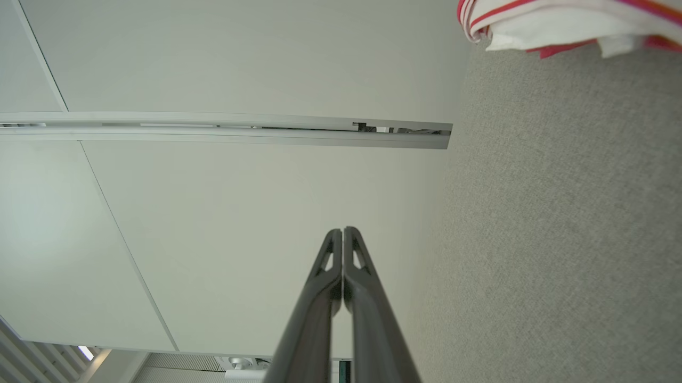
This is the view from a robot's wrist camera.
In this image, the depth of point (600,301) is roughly 137 millimetres.
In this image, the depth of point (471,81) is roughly 310 millimetres.
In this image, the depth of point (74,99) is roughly 639 millimetres.
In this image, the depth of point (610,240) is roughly 134 millimetres.
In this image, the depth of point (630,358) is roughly 120 millimetres.
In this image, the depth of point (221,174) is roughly 723 millimetres.
